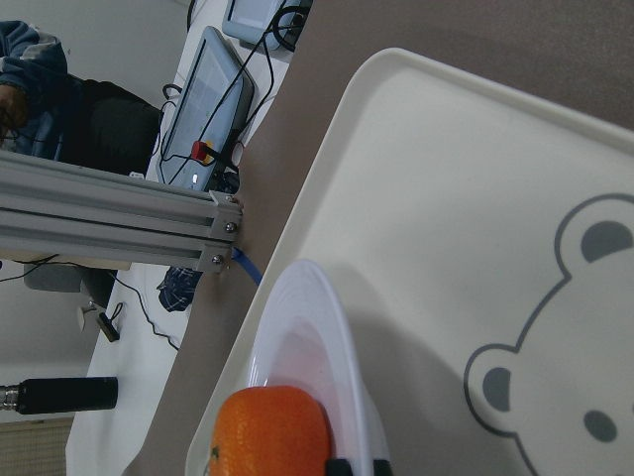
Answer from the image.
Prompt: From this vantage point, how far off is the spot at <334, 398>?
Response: 7 inches

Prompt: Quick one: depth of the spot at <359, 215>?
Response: 11 inches

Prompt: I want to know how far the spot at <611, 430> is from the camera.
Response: 6 inches

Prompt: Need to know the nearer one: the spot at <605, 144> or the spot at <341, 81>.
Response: the spot at <605, 144>

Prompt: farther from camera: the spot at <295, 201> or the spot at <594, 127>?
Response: the spot at <295, 201>

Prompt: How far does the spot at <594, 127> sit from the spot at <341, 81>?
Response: 7 inches

